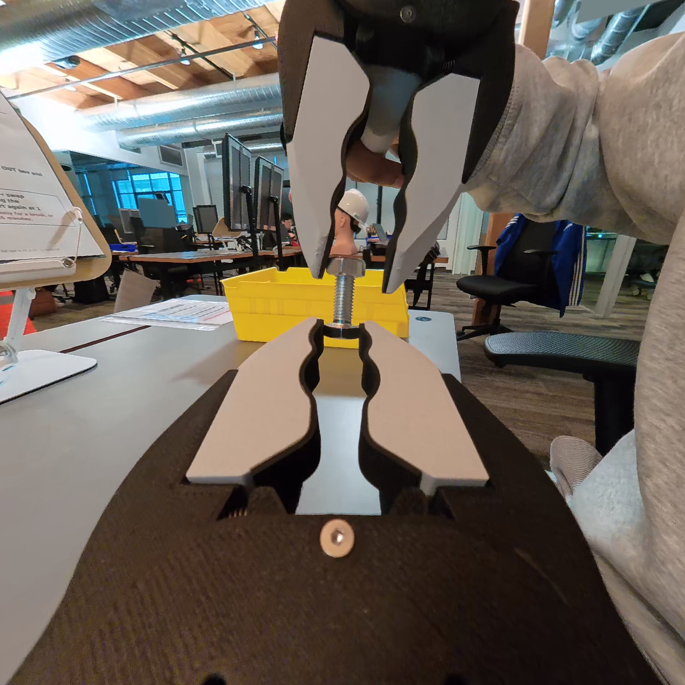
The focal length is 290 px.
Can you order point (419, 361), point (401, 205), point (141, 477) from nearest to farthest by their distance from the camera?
point (141, 477), point (419, 361), point (401, 205)

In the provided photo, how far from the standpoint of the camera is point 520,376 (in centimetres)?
193.9

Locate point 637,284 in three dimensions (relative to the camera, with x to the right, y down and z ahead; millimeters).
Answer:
(4598, -908, 4476)

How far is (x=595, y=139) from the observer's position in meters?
0.25

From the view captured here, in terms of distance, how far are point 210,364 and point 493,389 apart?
1.80 m

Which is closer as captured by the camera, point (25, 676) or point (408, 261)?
point (25, 676)

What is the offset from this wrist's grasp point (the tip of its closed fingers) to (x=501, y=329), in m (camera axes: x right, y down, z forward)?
(1.271, -0.092, 2.147)

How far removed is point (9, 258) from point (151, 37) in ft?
19.12

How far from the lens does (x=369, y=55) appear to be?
12.5cm

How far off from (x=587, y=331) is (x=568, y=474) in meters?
3.32

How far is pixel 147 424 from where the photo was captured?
0.28 meters

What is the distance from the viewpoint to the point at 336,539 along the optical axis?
53mm

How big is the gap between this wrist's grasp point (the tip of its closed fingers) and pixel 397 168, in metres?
0.11

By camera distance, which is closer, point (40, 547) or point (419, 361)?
point (419, 361)

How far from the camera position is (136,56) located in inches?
161.91

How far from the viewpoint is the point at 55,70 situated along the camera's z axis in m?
4.27

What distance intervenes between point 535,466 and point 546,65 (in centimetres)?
33.1

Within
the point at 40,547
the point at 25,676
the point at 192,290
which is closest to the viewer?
the point at 25,676

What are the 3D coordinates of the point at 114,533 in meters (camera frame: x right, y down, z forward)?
(-0.043, 0.036, 0.054)

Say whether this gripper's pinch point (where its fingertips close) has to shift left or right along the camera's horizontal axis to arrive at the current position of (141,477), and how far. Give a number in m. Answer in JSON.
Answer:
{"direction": "left", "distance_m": 0.043}

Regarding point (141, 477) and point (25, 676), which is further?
point (141, 477)

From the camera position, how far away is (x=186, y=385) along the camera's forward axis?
35.2 centimetres

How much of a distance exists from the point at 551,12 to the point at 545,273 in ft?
5.88

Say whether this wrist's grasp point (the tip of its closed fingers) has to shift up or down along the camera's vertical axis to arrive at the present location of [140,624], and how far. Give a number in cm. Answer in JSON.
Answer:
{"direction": "down", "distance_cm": 5.0}

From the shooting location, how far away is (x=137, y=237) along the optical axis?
126.71 inches

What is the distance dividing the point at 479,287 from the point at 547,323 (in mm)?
1541

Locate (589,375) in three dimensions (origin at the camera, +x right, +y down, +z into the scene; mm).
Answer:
(315, 43, 367)
